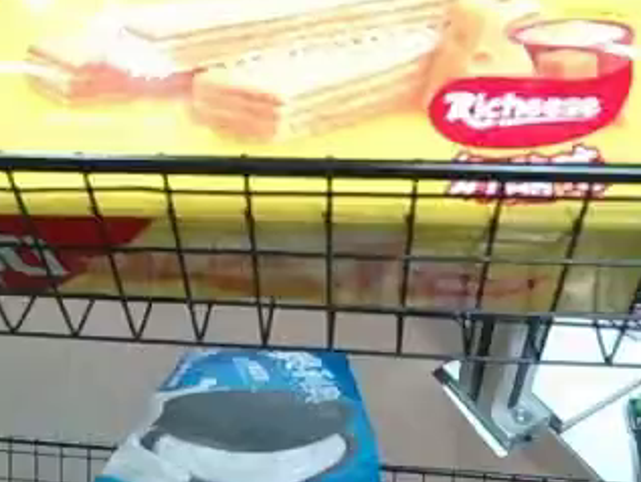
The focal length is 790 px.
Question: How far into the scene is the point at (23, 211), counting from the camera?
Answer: The depth is 13.0 centimetres.

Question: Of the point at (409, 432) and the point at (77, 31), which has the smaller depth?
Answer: The point at (77, 31), it seems.

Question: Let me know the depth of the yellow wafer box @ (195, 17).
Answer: 14.7 centimetres.

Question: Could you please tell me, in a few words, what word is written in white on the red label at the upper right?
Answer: The word "Richeese"

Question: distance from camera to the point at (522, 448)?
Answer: I'd say 54.2 centimetres.

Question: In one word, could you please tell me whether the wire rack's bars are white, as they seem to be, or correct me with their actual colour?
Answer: Black

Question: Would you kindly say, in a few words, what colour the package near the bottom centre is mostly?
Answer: Mostly blue

